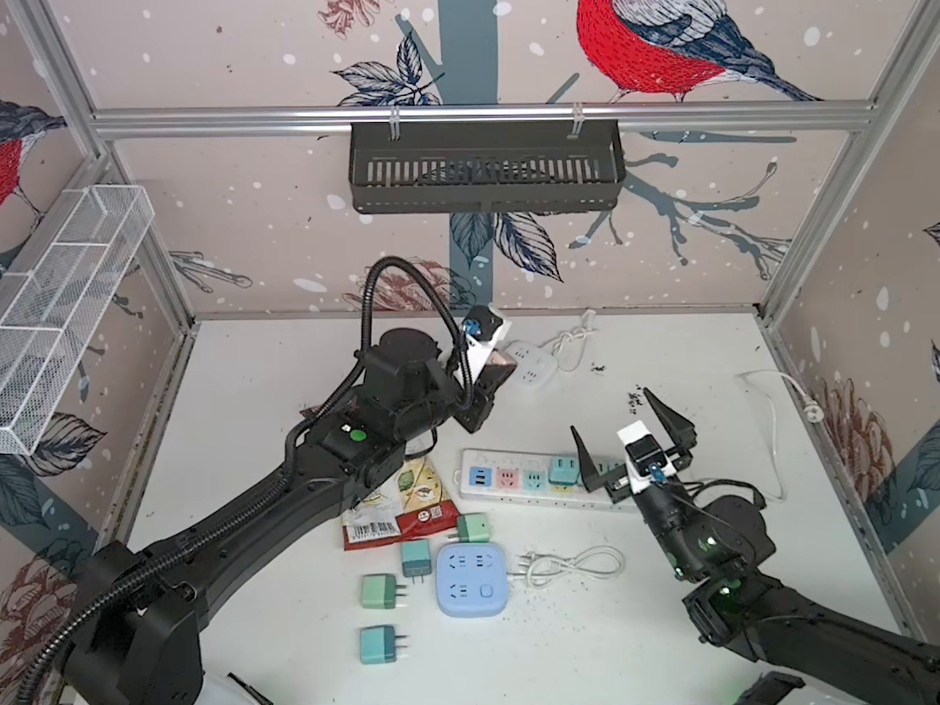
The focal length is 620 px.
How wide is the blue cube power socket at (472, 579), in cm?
10.6
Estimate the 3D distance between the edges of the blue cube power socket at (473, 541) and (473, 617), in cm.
10.1
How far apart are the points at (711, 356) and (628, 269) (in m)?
0.227
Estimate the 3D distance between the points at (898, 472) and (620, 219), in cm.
59.2
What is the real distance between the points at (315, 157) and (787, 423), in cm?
92.6
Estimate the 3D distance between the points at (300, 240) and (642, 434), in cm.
75.9
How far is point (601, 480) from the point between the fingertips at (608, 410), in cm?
9.8
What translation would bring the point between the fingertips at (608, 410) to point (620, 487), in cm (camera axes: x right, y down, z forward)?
-0.3, 8.3, -6.1
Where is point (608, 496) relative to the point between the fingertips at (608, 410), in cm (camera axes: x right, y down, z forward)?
-1.5, 9.4, -5.6
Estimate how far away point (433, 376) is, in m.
0.606
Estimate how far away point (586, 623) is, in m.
0.852
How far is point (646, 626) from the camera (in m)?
0.856
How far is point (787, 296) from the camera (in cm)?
120.9
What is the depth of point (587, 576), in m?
0.891
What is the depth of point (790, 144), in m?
0.994
